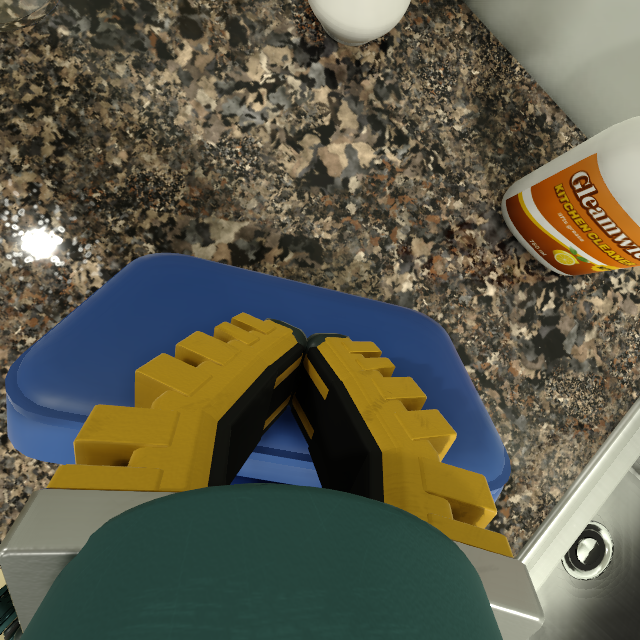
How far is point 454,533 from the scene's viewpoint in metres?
0.062

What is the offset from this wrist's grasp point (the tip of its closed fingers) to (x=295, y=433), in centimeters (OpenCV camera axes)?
(-0.1, 2.2, 1.0)

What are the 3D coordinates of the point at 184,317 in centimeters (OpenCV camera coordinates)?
(-6.5, -0.1, 16.2)

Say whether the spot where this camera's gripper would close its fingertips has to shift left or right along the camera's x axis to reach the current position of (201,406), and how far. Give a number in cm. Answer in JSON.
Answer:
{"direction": "left", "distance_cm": 1.8}

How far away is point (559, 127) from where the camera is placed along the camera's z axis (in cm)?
32.7

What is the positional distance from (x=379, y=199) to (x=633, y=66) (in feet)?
0.714

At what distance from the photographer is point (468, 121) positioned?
12.41 inches

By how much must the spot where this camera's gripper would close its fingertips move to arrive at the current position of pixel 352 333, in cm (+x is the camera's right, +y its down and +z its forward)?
(2.6, -1.3, 7.2)

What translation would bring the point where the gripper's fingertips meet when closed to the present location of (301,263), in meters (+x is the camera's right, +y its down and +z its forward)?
(-0.008, -0.069, 0.179)

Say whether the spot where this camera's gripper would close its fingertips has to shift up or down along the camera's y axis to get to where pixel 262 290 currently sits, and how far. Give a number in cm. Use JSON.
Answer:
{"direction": "up", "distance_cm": 3.8}

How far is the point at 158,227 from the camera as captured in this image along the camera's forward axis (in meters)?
0.280

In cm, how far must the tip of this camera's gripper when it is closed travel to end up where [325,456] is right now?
2.8

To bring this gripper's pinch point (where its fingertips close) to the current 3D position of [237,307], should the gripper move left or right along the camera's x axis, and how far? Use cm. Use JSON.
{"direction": "left", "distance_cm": 3.6}

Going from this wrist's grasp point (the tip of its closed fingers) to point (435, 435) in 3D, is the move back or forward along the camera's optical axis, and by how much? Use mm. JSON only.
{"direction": "back", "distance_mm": 33}

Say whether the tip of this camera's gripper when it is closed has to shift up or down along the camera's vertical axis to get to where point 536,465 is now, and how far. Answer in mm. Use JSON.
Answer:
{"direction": "down", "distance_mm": 118}

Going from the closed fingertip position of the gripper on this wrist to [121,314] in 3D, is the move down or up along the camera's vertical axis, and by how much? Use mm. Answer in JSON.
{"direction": "up", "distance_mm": 23}

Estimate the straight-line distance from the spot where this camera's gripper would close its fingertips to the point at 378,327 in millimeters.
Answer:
95

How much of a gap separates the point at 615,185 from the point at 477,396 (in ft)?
0.559

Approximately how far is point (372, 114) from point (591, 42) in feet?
0.589

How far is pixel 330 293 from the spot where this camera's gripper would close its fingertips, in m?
0.111
